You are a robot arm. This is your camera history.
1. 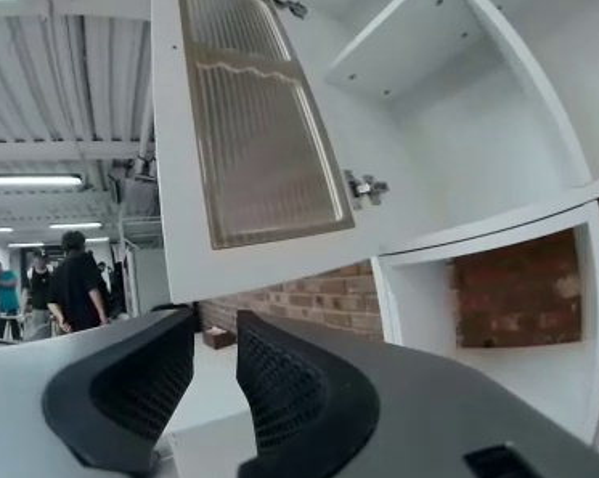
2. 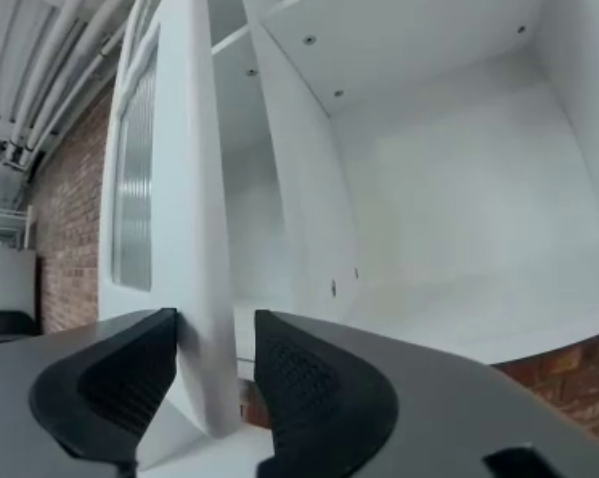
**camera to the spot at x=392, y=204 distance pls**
~36.4 centimetres

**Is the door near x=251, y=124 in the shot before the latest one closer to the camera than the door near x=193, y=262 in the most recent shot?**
No

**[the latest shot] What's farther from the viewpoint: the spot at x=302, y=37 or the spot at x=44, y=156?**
The spot at x=44, y=156

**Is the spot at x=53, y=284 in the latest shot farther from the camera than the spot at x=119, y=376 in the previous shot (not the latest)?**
Yes

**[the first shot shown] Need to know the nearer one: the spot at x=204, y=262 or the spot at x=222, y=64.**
The spot at x=204, y=262

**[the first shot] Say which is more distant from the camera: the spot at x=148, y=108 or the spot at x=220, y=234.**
The spot at x=148, y=108

